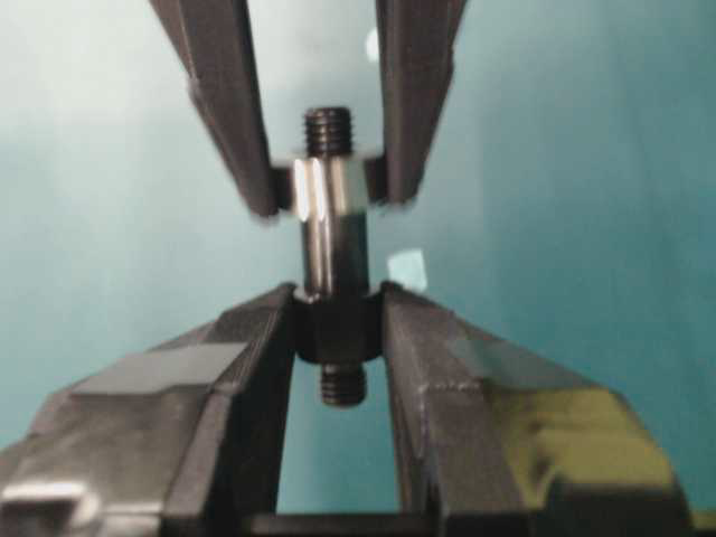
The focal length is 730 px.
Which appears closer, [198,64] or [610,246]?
[198,64]

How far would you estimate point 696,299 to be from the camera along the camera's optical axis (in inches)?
8.69

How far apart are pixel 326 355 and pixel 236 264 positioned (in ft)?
0.304

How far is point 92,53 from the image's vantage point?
0.821ft

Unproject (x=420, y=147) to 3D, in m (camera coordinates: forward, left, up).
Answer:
(0.118, -0.011, 0.021)

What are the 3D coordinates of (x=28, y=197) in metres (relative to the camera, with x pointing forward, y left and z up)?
(0.243, 0.109, 0.027)

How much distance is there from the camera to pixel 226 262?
234 millimetres

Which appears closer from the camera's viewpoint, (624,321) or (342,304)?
(342,304)

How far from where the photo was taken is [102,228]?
23.9cm

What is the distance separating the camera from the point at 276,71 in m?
0.244

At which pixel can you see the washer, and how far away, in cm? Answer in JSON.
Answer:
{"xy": [324, 188], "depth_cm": 13.9}

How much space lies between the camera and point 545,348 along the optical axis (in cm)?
22.3

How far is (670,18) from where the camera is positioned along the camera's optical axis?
0.229 m

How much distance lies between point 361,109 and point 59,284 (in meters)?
0.114

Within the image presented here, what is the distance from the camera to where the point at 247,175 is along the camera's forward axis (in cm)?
13.1

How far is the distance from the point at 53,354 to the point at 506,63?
0.171 metres

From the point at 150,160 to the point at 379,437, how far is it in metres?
0.118
